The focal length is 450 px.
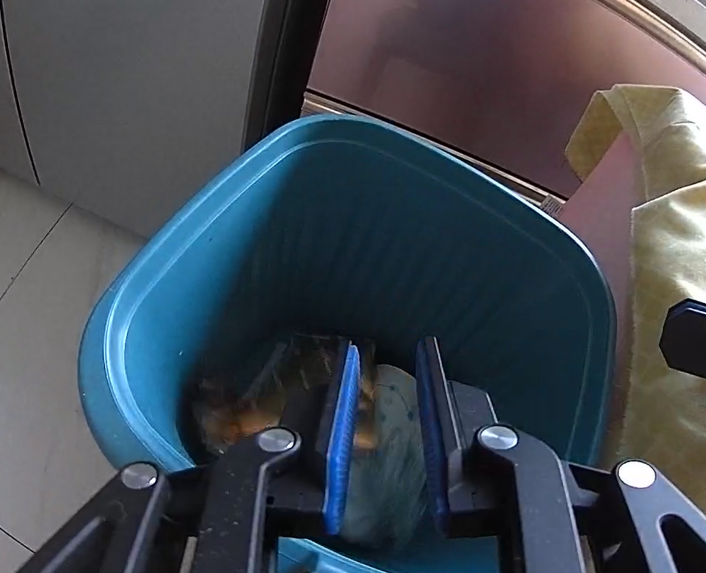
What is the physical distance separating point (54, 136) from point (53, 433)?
544mm

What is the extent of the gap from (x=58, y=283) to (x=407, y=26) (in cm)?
81.2

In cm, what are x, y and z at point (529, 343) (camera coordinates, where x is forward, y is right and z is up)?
(24.3, 9.9, -3.4)

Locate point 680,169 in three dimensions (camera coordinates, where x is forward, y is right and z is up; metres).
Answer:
(0.226, 0.208, 0.070)

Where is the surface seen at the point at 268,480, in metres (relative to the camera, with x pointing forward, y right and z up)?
(0.074, -0.015, -0.035)

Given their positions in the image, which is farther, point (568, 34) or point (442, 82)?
point (442, 82)

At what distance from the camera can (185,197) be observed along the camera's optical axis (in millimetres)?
724

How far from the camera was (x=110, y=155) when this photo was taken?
68.6 cm

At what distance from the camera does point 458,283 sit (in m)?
0.258

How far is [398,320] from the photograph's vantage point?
0.297 metres

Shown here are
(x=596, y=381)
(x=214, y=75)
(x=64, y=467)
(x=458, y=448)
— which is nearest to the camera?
(x=458, y=448)

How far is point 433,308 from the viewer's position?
27.8 centimetres

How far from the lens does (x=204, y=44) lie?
0.482 m

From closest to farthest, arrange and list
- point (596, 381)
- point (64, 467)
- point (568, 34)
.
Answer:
point (596, 381) → point (568, 34) → point (64, 467)

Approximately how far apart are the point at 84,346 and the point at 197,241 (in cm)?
6.7

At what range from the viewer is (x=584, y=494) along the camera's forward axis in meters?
0.070

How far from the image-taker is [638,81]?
1.477ft

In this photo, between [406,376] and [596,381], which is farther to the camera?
[406,376]

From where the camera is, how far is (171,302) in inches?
7.06

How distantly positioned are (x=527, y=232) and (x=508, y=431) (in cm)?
16.1

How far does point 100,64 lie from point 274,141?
0.544 m

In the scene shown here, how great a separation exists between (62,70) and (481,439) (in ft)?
2.571
